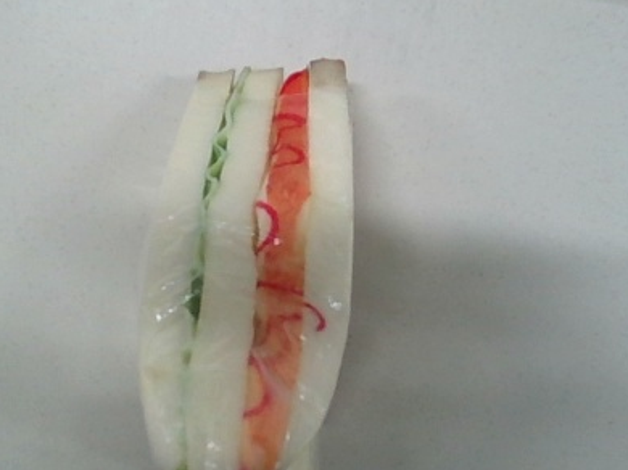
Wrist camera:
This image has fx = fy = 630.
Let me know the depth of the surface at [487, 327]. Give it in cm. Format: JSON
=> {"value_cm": 22.9}
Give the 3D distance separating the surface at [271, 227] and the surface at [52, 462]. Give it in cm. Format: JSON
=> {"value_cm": 15.8}
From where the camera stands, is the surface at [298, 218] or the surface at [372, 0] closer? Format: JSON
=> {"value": "surface at [298, 218]"}
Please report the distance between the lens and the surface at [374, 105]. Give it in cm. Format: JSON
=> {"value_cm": 21.3}
